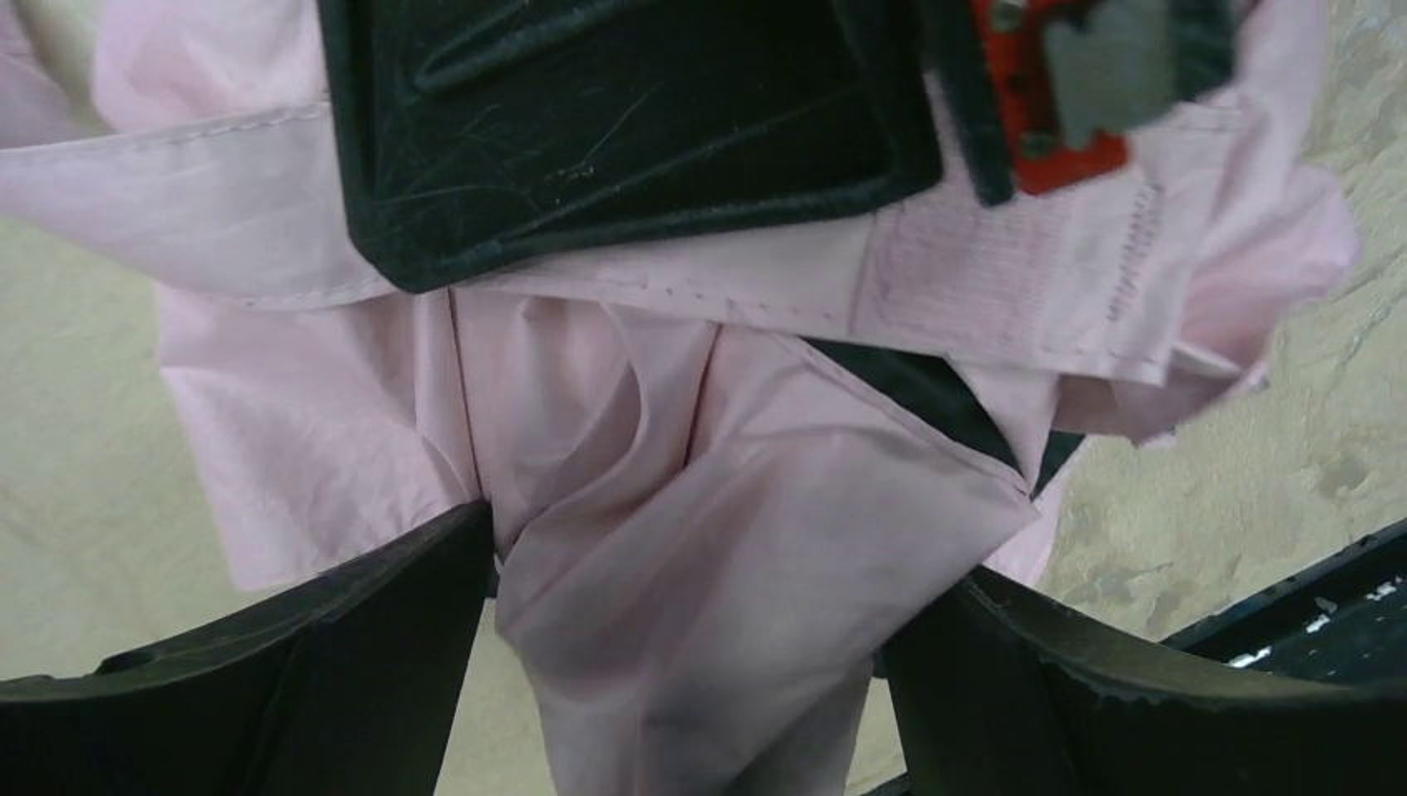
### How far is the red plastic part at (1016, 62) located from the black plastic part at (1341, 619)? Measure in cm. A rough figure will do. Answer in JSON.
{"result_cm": 24}

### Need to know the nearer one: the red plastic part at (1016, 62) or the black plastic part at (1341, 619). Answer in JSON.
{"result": "red plastic part"}

